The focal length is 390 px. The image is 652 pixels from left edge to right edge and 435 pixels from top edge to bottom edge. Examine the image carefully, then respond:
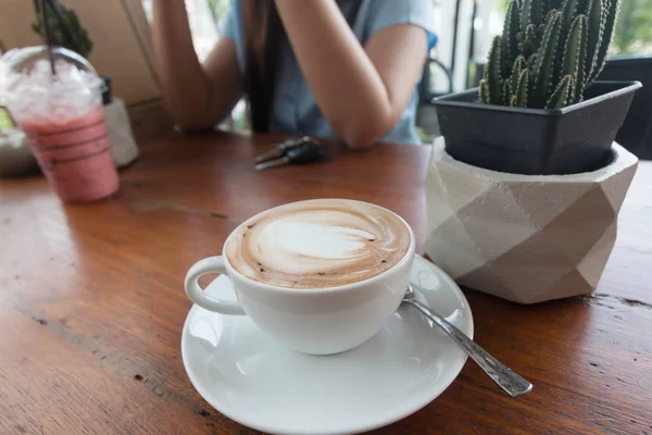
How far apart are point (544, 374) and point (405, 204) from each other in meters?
0.30

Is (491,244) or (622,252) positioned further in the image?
(622,252)

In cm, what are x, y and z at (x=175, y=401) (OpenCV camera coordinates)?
(-11, 13, 28)

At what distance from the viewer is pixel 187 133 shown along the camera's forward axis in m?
1.04

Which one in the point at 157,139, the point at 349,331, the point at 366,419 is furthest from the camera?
the point at 157,139

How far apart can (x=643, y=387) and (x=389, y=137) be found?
0.82 metres

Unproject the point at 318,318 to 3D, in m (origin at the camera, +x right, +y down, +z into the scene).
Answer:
(0.00, 0.07, 0.26)

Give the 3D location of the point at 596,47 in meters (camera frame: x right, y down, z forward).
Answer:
(0.21, -0.13, 0.31)

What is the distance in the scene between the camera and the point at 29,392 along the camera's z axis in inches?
11.8

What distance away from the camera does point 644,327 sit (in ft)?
1.04

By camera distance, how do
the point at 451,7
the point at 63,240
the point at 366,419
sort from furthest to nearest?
the point at 451,7, the point at 63,240, the point at 366,419

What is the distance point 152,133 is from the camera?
1077 mm

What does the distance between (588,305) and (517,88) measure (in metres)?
0.20

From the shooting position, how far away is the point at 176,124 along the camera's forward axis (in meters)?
1.10

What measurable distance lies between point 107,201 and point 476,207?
0.60 m

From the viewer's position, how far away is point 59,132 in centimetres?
61

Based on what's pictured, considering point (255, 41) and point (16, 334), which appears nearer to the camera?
point (16, 334)

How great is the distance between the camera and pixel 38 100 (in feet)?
2.00

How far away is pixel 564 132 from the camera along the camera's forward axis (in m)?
0.29

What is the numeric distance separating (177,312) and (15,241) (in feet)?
1.11

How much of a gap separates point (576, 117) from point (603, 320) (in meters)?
0.17

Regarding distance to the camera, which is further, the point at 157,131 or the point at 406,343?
the point at 157,131

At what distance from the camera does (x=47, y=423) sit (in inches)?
10.7
